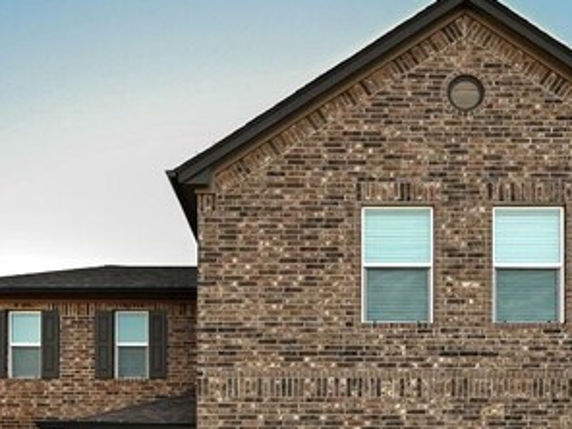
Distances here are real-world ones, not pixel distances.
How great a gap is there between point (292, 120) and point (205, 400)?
4.12 m

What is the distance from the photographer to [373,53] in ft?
67.7

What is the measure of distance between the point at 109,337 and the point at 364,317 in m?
7.20

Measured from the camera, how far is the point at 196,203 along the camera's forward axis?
21034 mm

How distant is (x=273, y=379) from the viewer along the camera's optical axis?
66.3ft

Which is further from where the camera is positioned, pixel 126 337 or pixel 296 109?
pixel 126 337

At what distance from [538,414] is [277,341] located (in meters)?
3.77

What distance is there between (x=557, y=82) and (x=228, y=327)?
19.1ft

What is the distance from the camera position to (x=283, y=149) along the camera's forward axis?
20647 millimetres

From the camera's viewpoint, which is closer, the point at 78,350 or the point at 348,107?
the point at 348,107

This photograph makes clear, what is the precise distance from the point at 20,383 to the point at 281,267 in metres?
7.74

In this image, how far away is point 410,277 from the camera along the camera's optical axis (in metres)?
20.5

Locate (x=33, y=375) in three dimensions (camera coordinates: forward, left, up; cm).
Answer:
(2617, 453, -290)

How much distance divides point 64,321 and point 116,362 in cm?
120

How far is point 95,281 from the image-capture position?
2664 cm

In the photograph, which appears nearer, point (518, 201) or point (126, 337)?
point (518, 201)

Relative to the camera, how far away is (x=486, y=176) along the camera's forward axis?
2056 centimetres

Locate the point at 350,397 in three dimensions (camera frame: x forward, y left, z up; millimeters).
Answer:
(20141, -898, -2535)

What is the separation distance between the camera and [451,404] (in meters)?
20.1

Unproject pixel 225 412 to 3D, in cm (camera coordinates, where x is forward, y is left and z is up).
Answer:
(2017, 85, -275)

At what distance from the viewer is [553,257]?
2050cm
